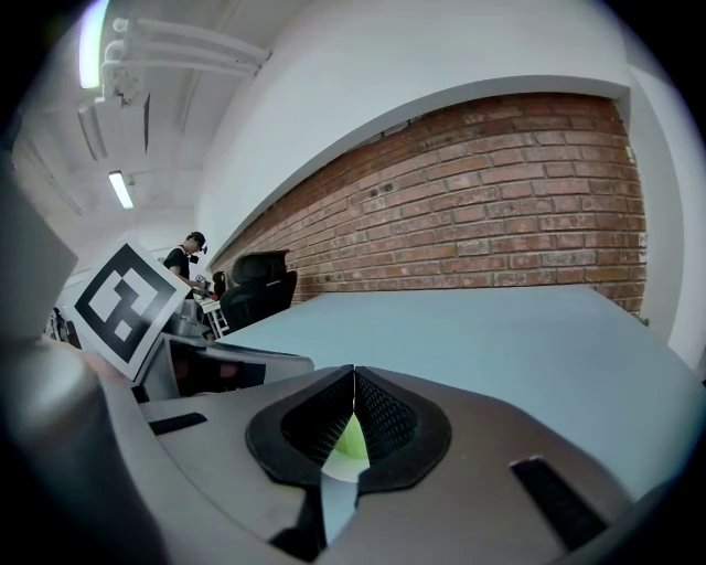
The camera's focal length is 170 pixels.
distance from camera to point (311, 287) (millimeters):
1052
point (338, 277) z-depth (millimeters):
892
3D dist point (496, 275) to point (495, 281) (millimeters):
23
camera range to point (355, 338) (millimeters):
394
point (495, 281) distance from viewpoint (millimeters):
472
